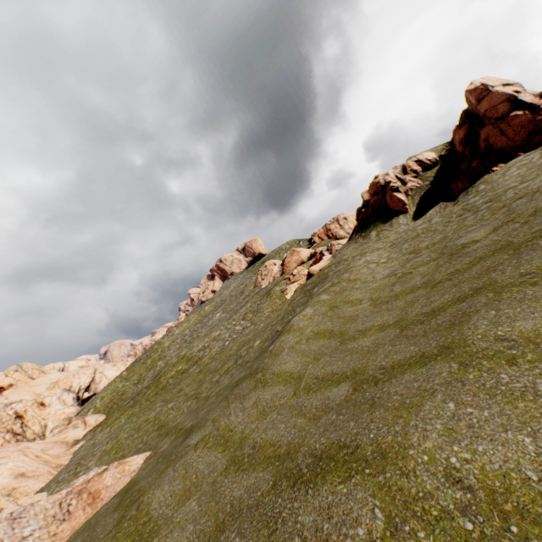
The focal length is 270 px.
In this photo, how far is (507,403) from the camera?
154 inches

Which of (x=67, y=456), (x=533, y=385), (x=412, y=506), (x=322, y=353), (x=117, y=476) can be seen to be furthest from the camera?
(x=67, y=456)

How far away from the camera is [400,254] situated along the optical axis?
63.5 feet

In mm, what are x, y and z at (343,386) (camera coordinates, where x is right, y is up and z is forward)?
(2144, -3422, 8023)

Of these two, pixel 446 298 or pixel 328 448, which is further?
pixel 446 298

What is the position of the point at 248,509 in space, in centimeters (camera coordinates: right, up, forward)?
(-44, -463, 527)

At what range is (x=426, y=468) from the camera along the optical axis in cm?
361

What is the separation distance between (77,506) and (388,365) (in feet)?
51.9

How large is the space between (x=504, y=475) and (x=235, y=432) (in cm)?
820

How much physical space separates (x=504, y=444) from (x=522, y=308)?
11.9 ft

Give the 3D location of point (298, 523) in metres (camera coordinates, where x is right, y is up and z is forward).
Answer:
(0.41, -3.76, 4.03)

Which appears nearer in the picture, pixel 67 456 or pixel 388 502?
pixel 388 502

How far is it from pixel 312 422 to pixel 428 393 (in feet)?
11.0

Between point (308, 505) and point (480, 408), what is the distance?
302 centimetres

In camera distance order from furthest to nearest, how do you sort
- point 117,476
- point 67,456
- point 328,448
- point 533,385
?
point 67,456
point 117,476
point 328,448
point 533,385

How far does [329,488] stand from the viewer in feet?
14.1

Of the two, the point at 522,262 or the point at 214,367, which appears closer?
the point at 522,262

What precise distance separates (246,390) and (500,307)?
32.9 ft

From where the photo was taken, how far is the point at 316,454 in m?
5.57

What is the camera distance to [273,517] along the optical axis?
4.48m

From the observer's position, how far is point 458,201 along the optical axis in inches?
881

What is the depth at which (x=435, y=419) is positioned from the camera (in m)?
4.25

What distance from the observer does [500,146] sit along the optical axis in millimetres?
22297
